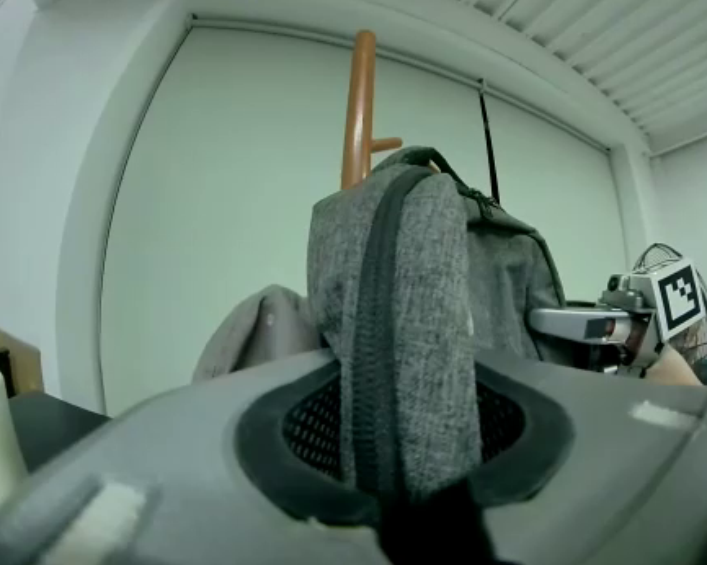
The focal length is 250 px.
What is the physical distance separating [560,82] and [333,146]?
1.710m

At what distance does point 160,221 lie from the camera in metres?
0.812

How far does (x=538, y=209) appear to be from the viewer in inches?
45.75

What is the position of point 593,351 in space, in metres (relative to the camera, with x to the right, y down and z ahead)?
(0.233, 0.085, 0.183)

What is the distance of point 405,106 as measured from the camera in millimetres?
993

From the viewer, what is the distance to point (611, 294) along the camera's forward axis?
7.70 inches

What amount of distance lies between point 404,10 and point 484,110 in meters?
0.744

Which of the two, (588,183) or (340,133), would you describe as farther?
(588,183)

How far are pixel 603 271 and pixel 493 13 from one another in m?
1.985

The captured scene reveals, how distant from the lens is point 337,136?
93.3 cm

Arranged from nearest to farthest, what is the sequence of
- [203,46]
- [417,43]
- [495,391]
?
[495,391]
[203,46]
[417,43]

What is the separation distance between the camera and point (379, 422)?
7.9cm

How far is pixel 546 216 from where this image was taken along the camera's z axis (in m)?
1.178

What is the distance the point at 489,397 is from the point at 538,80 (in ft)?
6.341

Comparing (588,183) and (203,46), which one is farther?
(588,183)

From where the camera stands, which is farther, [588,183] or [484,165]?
[588,183]

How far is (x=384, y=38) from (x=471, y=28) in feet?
1.712

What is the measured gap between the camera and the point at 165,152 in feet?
2.617

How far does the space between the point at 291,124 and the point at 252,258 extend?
578 mm

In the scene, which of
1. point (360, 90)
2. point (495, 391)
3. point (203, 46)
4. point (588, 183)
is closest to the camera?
point (495, 391)

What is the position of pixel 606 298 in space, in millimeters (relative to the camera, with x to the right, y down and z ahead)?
(285, 36, 201)

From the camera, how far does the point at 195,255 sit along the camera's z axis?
0.848 meters

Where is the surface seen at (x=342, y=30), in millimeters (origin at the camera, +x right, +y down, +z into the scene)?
(-111, -1277, 857)
